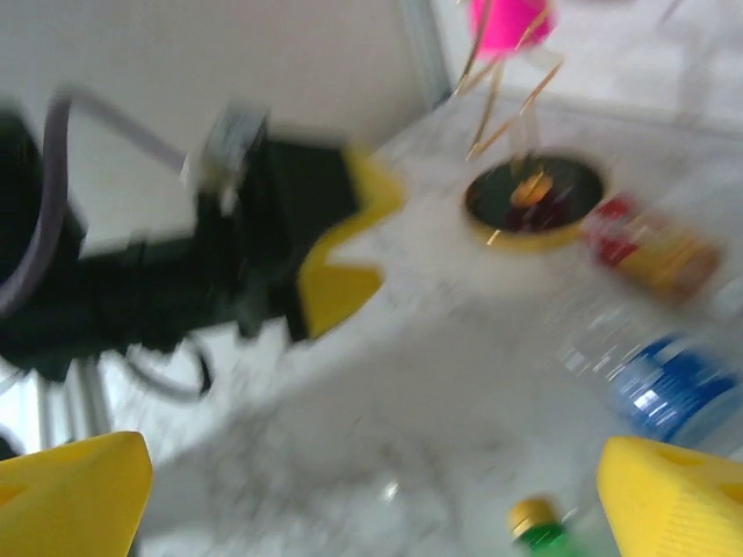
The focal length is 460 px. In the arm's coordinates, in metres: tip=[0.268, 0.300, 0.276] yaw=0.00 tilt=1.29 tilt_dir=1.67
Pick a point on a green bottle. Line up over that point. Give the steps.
Green bottle: at (538, 530)
Where the gripper would land: below the image
Error right in the image ≈ 0.027 m
Error up in the image ≈ 0.057 m
Image right, in the arm's axes = (cos(yaw), sin(yaw)) = (cos(0.00), sin(0.00)) = (1.000, 0.000)
Image up, in the arm's axes = (-sin(yaw), cos(yaw)) = (0.000, 1.000)
Move = error right × image right + error up × image up = 0.027 × (1.000, 0.000) + 0.057 × (0.000, 1.000) = (0.027, 0.057) m
Target = tip + move = (0.268, 0.300) + (0.027, 0.057) = (0.295, 0.357) m
Length of the move = √(0.027² + 0.057²) = 0.063 m
Already lined up (within 0.02 m)? 0.063 ≥ 0.02, so no
